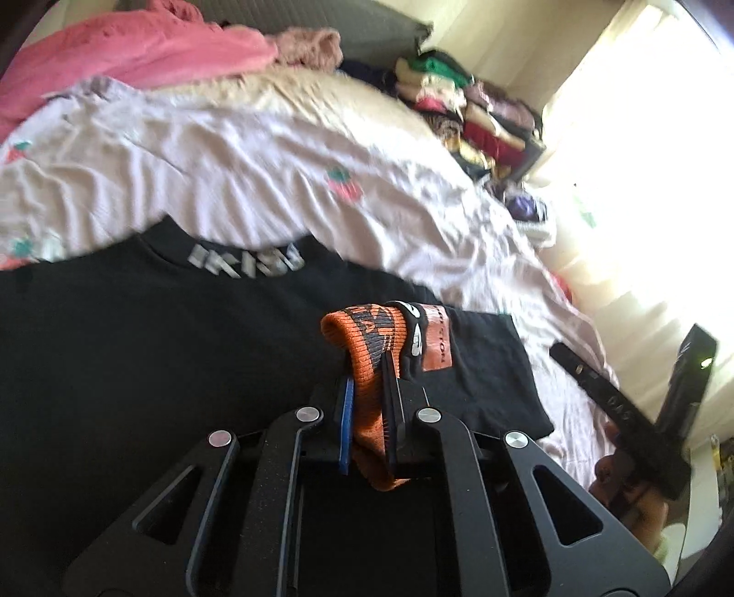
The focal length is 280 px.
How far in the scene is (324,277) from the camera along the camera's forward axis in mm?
237

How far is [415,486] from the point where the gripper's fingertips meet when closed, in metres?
0.107

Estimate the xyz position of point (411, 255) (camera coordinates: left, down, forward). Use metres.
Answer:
(-0.054, -0.045, 0.334)

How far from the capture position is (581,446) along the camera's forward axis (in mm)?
267

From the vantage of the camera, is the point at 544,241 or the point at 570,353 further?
the point at 544,241

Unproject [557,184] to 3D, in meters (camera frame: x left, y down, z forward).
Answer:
(-1.210, -0.682, 1.402)

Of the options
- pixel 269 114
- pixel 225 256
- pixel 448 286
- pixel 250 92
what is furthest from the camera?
pixel 250 92

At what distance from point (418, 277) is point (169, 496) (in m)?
0.300

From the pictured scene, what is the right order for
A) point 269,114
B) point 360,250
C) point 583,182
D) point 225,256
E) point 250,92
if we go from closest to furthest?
point 225,256 → point 360,250 → point 269,114 → point 250,92 → point 583,182

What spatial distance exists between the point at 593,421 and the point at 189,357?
0.546 m

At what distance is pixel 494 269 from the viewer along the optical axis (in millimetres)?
401

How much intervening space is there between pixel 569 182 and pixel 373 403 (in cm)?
197.9

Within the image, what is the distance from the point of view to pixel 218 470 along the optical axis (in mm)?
52

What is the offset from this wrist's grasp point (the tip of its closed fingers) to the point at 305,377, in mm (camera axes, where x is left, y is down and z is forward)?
(40, 21, 47)

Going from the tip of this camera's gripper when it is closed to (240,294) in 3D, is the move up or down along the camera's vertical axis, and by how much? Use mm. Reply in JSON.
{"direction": "up", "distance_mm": 34}

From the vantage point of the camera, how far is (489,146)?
1.466m

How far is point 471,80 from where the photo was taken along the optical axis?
1.305 metres

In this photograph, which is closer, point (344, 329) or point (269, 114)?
point (344, 329)

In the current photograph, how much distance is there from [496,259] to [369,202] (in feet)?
0.753

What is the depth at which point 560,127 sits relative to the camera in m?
1.361

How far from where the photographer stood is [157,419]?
0.366ft

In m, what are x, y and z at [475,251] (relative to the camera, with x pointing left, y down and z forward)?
(-0.168, -0.063, 0.410)

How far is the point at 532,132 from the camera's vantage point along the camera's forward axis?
1481 millimetres

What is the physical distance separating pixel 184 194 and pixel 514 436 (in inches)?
12.15

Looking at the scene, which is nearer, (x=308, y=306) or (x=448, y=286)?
(x=308, y=306)

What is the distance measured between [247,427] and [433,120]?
1628mm

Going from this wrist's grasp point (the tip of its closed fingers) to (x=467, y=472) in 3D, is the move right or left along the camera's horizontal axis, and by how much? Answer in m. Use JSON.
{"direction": "right", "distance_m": 0.023}
